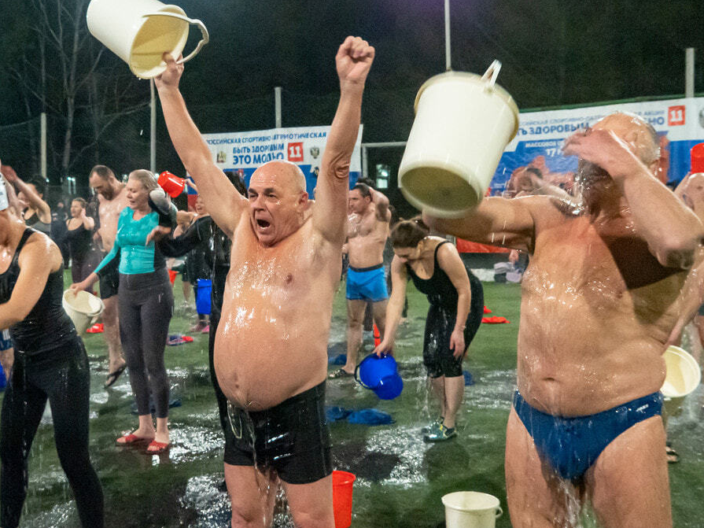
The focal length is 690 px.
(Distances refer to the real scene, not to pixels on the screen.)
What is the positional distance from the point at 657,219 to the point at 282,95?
1466 cm

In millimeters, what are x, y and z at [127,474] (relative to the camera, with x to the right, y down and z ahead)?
(-1700, 1588, 5062)

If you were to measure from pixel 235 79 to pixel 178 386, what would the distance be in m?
24.0

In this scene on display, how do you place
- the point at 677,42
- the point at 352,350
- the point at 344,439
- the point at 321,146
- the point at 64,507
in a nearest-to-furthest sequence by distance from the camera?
the point at 64,507 → the point at 344,439 → the point at 352,350 → the point at 321,146 → the point at 677,42

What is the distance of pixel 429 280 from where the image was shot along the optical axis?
5.82 metres

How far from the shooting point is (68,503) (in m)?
4.54

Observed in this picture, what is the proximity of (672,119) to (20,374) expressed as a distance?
1233cm

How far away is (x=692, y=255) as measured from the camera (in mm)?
2263

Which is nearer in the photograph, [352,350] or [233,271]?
[233,271]

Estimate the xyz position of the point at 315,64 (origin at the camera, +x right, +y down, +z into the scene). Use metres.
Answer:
(-1.59, -8.63, 29.82)

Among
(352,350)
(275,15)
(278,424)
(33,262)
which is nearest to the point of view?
(278,424)

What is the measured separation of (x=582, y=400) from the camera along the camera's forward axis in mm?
2459

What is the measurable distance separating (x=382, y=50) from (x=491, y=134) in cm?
2781

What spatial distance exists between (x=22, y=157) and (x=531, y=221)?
20219mm

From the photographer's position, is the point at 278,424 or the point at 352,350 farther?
the point at 352,350

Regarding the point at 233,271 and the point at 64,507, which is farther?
the point at 64,507

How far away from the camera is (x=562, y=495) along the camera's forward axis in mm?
2532

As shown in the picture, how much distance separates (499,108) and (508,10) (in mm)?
24255

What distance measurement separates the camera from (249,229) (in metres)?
3.11

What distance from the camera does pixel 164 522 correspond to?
426 centimetres

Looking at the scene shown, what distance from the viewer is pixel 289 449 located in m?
2.85

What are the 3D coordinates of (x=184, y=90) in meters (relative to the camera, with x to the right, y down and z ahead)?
(-7.03, -7.27, 28.38)

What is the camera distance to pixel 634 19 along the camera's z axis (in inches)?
897
